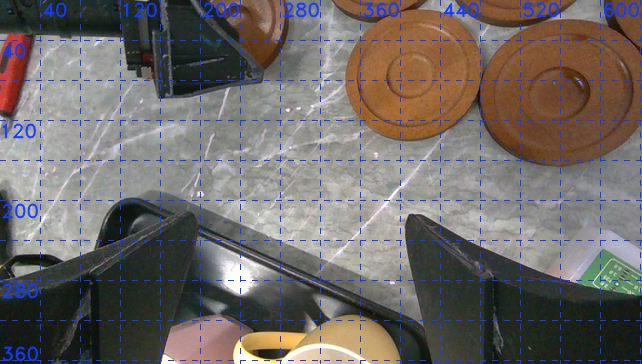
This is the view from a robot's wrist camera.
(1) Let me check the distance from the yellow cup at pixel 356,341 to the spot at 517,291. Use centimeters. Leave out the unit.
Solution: 17.6
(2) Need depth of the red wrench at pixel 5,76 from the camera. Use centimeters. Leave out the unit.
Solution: 43.5
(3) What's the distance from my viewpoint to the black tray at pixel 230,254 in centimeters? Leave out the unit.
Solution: 35.1
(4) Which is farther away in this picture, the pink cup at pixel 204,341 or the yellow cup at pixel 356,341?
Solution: pink cup
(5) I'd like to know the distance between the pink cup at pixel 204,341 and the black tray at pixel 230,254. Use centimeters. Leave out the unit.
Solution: 9.7
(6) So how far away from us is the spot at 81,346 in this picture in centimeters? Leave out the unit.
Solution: 7.7
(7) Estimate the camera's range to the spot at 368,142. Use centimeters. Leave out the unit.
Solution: 31.9
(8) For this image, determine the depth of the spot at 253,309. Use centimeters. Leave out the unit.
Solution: 34.1
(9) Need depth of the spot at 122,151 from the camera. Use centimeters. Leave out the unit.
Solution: 39.6
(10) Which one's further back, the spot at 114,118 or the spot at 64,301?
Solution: spot at 114,118
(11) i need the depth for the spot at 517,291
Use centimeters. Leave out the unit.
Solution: 6.9
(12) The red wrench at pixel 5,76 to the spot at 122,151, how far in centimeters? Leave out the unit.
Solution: 19.8
